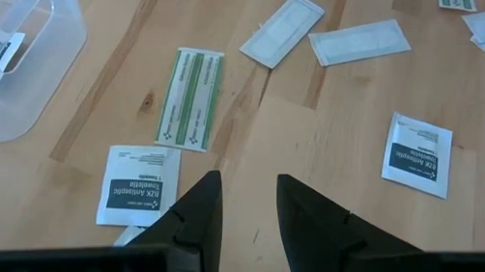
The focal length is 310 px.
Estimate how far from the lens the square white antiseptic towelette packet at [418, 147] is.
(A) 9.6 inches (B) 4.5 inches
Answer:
A
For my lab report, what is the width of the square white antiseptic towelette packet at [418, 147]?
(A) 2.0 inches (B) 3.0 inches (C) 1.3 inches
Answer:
A
